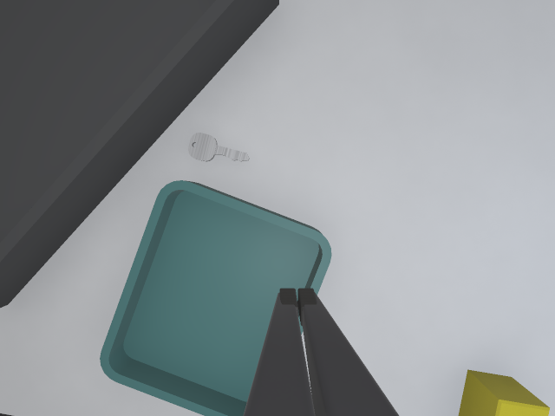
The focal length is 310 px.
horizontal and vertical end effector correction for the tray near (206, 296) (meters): 0.062 to the left, then 0.056 down
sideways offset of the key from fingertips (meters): 0.057 to the left
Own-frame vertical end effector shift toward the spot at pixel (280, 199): up
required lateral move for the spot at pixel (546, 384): right
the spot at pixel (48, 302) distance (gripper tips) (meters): 0.229
